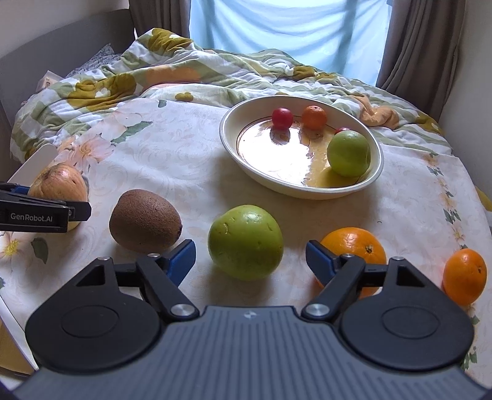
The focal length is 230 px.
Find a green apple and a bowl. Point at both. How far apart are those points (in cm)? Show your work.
Green apple: at (245, 238), depth ≈ 14.2 cm
Bowl: at (248, 113), depth ≈ 29.8 cm
Gap across the image ≈ 13.3 cm
Depth gap = 29.8 - 14.2 = 15.6 cm
Total distance = √(gap across the image² + depth gap²) = √(13.3² + 15.6²) = 20.5 cm
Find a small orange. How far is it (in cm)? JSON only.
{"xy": [313, 117], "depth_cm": 29.3}
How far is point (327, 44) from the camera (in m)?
1.15
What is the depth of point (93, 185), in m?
0.22
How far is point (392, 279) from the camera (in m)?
0.07
